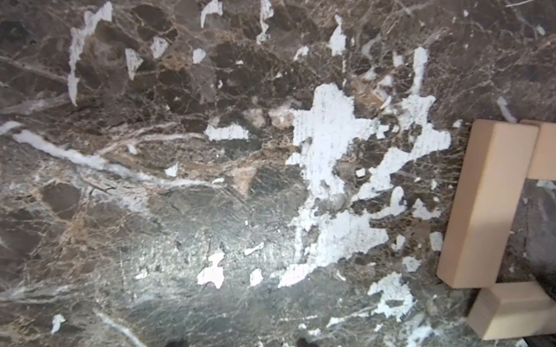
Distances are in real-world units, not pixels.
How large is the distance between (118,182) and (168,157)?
0.084ft

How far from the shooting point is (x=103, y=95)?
144mm

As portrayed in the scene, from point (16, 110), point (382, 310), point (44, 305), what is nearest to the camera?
point (16, 110)

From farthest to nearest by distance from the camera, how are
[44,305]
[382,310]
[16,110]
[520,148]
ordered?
[382,310] > [520,148] > [44,305] > [16,110]

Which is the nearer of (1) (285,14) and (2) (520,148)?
(1) (285,14)

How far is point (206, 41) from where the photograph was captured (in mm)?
151

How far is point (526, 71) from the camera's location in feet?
0.666

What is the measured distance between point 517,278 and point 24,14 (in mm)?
305

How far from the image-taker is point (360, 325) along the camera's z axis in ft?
0.710

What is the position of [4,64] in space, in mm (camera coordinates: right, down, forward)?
(-112, -42, 130)

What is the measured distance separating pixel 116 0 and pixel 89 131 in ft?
0.175

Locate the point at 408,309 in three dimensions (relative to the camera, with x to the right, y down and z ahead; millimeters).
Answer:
(79, 78, 224)

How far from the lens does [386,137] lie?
18.9 cm

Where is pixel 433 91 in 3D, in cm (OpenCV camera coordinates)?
(8.0, -4.1, 19.0)

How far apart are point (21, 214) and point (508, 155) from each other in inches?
9.56

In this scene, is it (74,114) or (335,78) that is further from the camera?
(335,78)

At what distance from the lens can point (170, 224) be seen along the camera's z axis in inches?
6.58

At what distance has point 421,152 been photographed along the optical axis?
197 millimetres

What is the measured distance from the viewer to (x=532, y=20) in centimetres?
19.6

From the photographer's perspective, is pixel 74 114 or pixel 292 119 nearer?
pixel 74 114

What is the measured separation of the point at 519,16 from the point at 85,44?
215 millimetres

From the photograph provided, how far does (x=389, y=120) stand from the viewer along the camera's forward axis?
0.187 m

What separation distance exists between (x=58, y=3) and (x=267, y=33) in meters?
0.088
